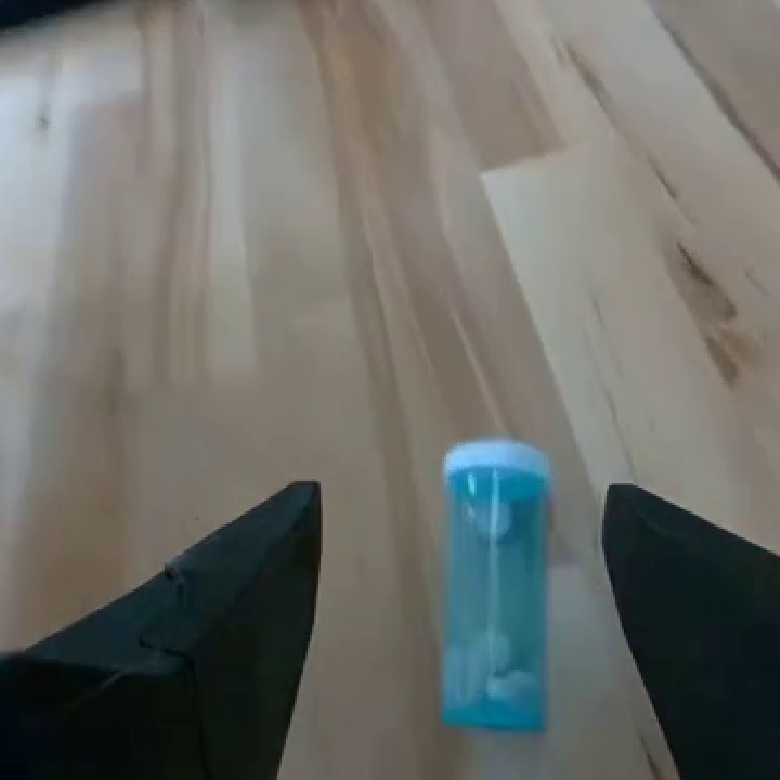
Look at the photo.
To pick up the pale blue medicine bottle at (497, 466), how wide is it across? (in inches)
0.9
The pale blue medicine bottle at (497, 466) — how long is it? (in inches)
2.5
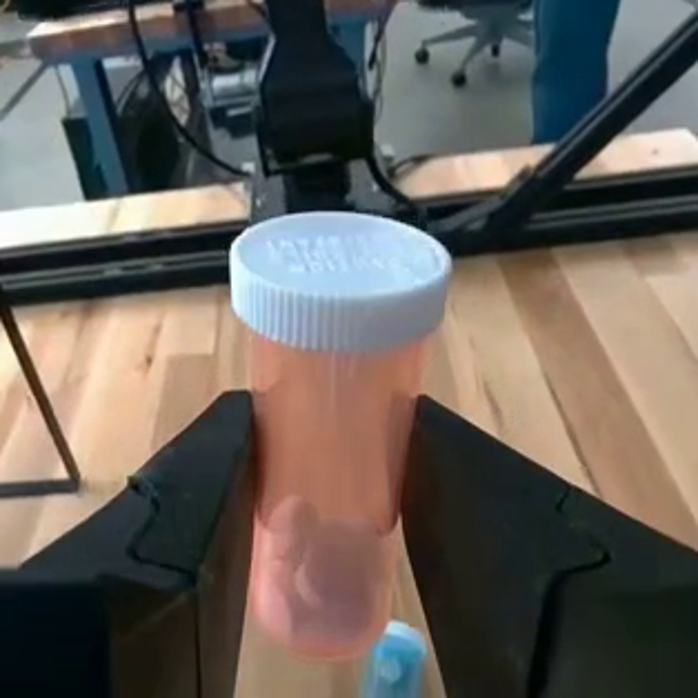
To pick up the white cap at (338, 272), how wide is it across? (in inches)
1.1
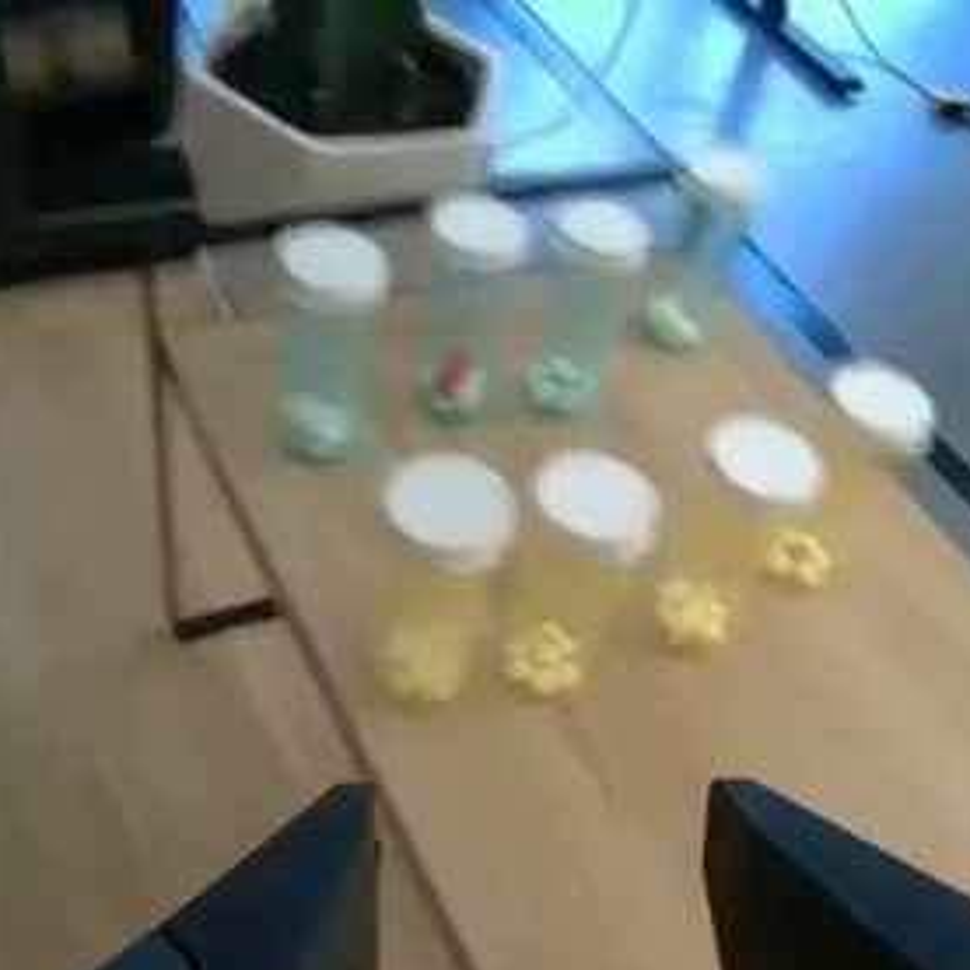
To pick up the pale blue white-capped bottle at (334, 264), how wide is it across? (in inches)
1.0
